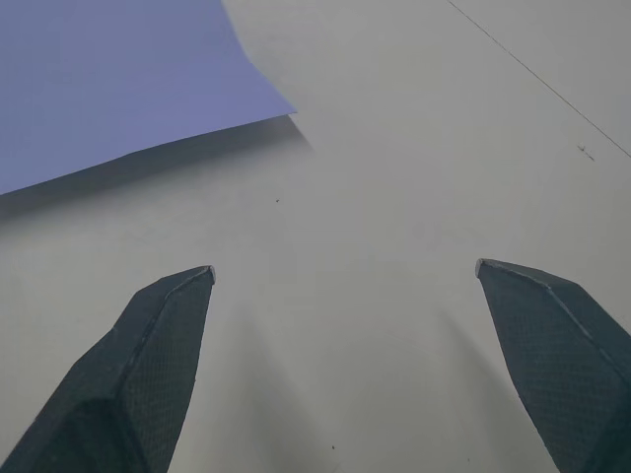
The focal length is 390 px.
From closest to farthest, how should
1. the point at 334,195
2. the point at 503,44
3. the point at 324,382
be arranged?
the point at 324,382
the point at 334,195
the point at 503,44

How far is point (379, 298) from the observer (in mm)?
143

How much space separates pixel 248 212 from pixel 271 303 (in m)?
0.042

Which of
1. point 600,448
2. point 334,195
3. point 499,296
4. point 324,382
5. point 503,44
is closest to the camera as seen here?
point 600,448

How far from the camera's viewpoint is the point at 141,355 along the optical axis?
0.203ft

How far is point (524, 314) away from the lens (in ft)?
0.266

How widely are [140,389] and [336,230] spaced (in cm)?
10.8

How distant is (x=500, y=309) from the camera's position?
9.2 cm

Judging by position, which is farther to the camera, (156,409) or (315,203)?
(315,203)

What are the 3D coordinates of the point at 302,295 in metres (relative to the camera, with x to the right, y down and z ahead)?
(-0.005, 0.022, 0.141)

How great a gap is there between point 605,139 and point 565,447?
20.5cm

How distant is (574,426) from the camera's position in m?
0.066

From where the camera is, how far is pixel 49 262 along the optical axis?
0.139 meters

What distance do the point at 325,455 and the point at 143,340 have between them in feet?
0.252

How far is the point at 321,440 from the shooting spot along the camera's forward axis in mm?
116

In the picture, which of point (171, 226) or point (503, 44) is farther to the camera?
point (503, 44)

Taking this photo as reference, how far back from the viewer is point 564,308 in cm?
6.8

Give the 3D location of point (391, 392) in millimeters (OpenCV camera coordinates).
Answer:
(25, 52, 125)

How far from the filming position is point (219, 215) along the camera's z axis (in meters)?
0.158

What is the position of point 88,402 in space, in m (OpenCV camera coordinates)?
(-0.033, 0.024, 0.055)

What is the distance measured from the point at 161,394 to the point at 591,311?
77 mm

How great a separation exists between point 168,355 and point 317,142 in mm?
134

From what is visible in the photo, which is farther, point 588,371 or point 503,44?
point 503,44
